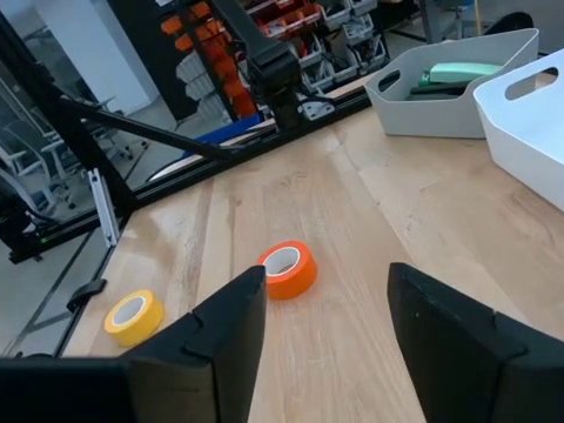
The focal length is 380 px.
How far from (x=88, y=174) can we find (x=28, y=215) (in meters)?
0.19

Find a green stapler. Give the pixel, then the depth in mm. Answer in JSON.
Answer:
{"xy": [455, 74], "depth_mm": 527}

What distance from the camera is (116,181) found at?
725 millimetres

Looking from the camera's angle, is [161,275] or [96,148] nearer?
[161,275]

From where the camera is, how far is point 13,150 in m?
3.85

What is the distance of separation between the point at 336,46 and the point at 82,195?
278.1 centimetres

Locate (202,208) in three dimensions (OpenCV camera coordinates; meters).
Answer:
(-0.132, -0.005, 0.635)

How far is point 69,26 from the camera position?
14.778ft

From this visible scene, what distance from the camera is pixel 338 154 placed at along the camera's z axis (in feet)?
1.93

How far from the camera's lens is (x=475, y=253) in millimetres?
325

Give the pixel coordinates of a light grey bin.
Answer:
(447,100)

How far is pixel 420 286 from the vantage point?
0.09 m

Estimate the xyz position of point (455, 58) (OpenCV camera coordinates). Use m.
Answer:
(0.254, -0.225, 0.548)

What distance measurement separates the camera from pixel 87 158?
0.69 metres

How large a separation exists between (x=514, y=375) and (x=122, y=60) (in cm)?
548.3

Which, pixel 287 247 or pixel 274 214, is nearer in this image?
pixel 287 247

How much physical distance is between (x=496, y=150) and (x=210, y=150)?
19.04 inches

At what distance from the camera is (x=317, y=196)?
1.684 ft

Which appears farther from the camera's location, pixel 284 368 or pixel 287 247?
pixel 287 247
